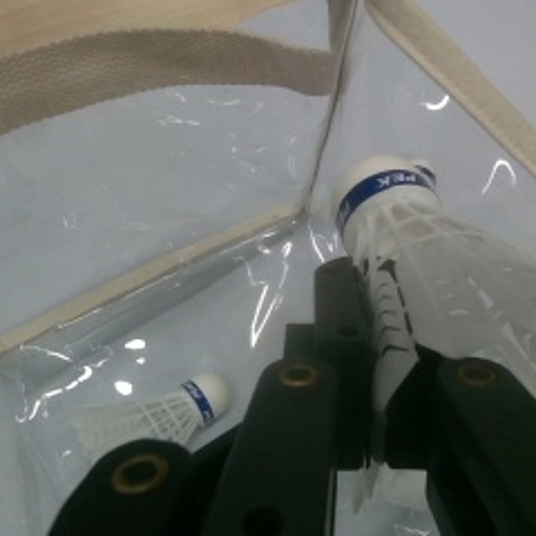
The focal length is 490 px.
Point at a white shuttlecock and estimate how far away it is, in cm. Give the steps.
Pixel: (166, 418)
Edges: (84, 441), (229, 398)
Size in the image = √((229 - 84)² + (441 - 398)²) = 151 px
Real size ≈ 8.6 cm
Distance = focal length · real size / size in the image = 490 · 8.6 / 151 = 27.9 cm
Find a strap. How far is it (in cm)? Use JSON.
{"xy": [528, 152], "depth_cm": 15.9}
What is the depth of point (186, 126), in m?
0.329
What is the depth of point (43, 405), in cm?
27.5
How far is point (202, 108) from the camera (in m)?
0.334
